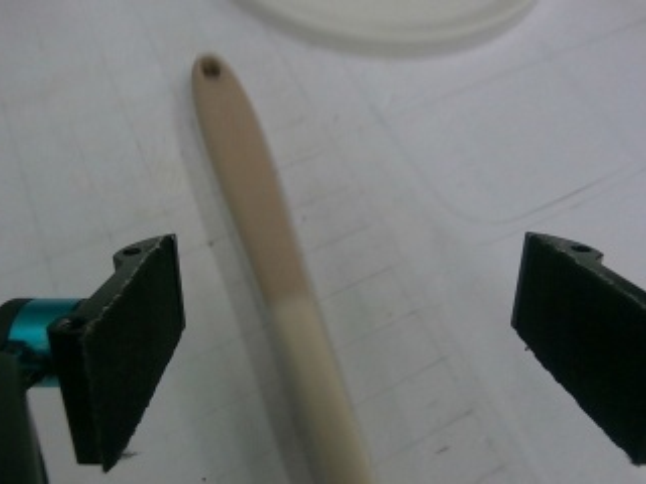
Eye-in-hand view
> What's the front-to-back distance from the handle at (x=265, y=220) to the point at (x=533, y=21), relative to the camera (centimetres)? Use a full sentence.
Relative to the camera, the point at (x=533, y=21) is deeper than the handle at (x=265, y=220) by 6.3 cm.
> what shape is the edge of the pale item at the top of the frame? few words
Smoothly curved, like a disc
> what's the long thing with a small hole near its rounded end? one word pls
Handle
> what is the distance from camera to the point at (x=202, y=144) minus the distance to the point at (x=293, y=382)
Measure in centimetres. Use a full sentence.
In this image, the point at (x=202, y=144) is behind the point at (x=293, y=382) by roughly 3.4 cm.
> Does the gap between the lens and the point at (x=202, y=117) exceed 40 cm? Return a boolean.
false
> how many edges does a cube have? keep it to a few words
Twelve edges
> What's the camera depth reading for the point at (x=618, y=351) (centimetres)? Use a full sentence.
In camera coordinates, the point at (x=618, y=351) has a depth of 7.4 cm.
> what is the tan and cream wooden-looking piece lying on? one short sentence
It is lying on a white surface with faint grid lines.
